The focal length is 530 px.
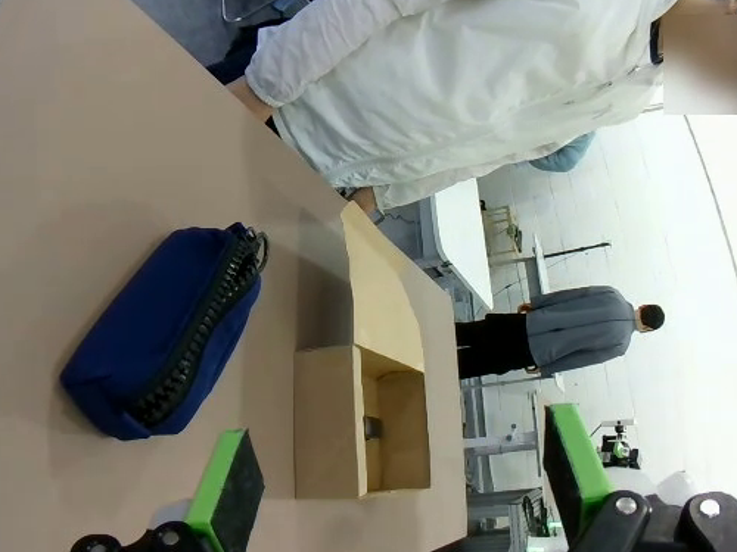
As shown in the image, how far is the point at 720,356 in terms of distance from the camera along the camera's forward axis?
3647 mm

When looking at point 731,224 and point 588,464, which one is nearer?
point 588,464

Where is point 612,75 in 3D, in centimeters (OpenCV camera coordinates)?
(35.3, -29.4, 68.6)

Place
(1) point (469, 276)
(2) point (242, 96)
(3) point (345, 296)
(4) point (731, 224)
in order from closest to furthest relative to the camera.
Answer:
(2) point (242, 96)
(3) point (345, 296)
(1) point (469, 276)
(4) point (731, 224)

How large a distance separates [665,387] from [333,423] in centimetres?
408.5

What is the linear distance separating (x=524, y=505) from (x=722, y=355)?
240.9 cm

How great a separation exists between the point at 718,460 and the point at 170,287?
4427 millimetres

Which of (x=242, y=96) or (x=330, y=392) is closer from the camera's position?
(x=330, y=392)

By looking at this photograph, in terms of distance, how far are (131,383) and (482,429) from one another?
4132 millimetres

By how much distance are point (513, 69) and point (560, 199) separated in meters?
4.31

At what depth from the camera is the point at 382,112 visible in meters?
0.76

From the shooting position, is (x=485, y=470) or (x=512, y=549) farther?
(x=485, y=470)

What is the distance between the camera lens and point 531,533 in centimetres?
245.7

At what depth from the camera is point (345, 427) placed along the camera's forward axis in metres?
0.59

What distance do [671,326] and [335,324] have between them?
4.07 m

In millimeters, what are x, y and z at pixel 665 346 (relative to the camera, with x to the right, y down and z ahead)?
(2429, 583, 3890)

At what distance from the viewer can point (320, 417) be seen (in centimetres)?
61.3

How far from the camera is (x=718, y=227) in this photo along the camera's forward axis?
393.2cm

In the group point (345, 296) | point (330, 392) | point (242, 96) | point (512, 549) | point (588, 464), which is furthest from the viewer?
point (512, 549)

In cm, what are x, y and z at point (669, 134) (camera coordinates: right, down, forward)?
(282.6, -134.2, 435.7)

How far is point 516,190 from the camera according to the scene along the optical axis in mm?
4904

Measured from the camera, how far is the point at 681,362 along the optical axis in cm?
378.8

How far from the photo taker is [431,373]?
3.563 feet
